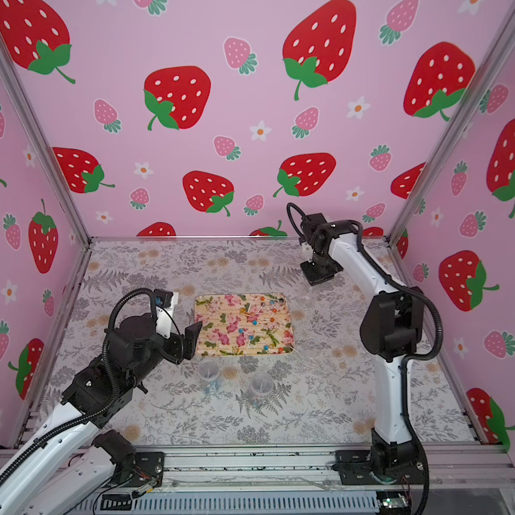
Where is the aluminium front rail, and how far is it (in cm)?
(197, 481), 74.6 cm
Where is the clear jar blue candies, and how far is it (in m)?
(210, 377), 0.794 m
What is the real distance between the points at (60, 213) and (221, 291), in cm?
62.3
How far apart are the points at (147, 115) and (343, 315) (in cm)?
84.5
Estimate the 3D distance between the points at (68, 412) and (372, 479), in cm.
68.3
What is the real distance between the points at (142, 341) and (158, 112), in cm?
68.4
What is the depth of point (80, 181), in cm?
108.0
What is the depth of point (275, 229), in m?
1.253
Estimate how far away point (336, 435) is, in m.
0.807
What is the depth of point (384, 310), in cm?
57.1
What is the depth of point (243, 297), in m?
1.062
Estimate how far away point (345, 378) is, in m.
0.900
